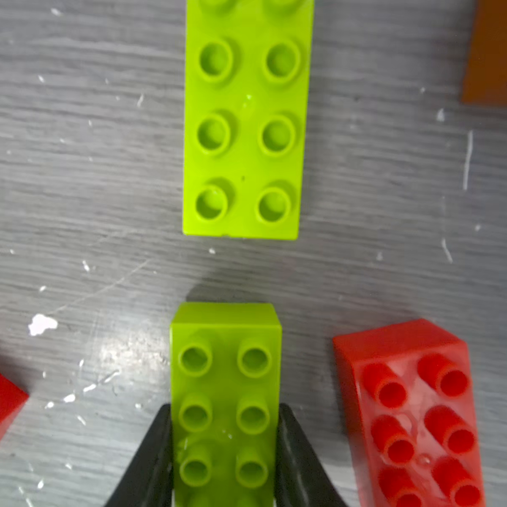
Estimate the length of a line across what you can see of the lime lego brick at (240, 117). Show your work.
Physical size ≈ 3.1 cm
Opposite edges: (185, 115), (306, 120)
Size in pixels = √((306 - 185)² + (120 - 115)²) = 121 px
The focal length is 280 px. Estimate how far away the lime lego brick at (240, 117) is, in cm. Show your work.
Distance from the camera = focal length · physical size / size in pixels = 280 · 3.1 / 121 = 7.2 cm
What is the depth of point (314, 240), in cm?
9.4
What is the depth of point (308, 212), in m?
0.09
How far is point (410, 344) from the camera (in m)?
0.08
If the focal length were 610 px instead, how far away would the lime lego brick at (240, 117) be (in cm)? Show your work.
Distance from the camera = focal length · physical size / size in pixels = 610 · 3.1 / 121 = 15.6 cm
